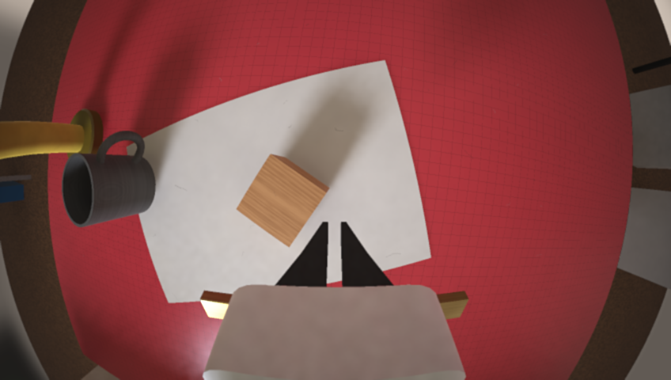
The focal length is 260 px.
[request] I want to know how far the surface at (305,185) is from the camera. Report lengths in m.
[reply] 0.20
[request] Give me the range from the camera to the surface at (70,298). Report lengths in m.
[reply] 0.28
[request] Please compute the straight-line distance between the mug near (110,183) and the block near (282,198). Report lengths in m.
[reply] 0.18
